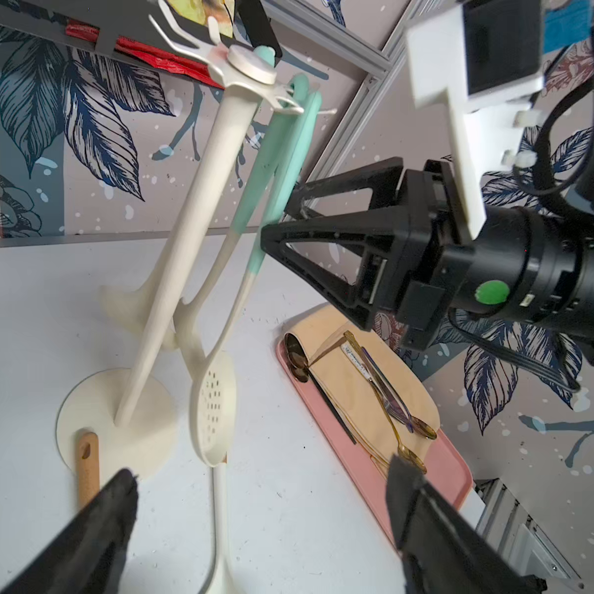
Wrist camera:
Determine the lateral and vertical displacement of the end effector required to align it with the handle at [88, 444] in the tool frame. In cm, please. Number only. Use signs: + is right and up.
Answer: -19.5, -22.5
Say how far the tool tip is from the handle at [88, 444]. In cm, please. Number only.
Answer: 35.8
